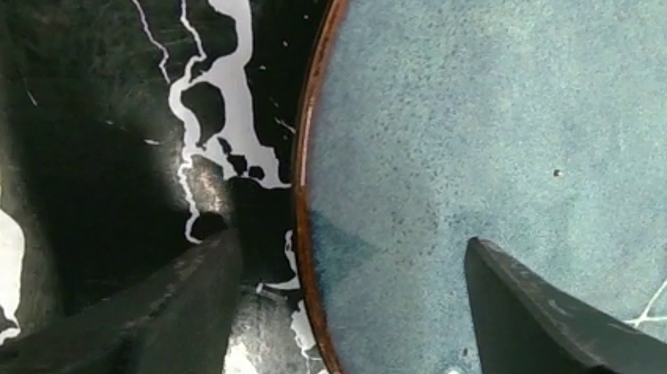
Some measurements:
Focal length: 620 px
| the grey-blue plate at (x=585, y=66) L/R | right |
| fingertips to the grey-blue plate at (x=585, y=66) along approach axis (cm) | 5.9 |
